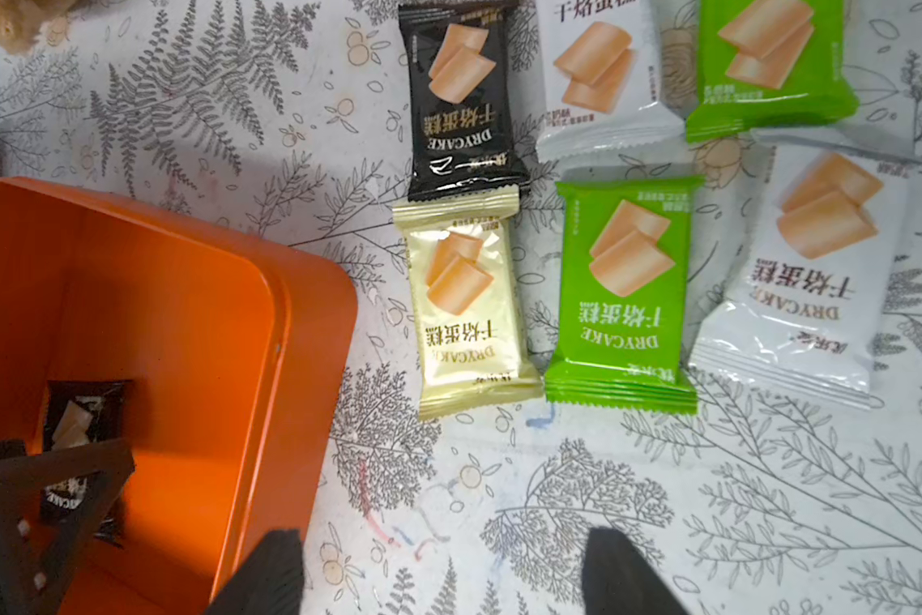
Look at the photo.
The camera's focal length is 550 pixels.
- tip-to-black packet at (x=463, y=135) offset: Right 1 cm, up 3 cm, forward 16 cm.
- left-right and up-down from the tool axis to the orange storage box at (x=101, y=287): Left 19 cm, down 7 cm.
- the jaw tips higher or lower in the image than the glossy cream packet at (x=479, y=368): Lower.
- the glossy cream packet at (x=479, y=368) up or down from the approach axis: Down.
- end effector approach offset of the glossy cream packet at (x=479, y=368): 11 cm.
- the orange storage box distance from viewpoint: 31 cm.
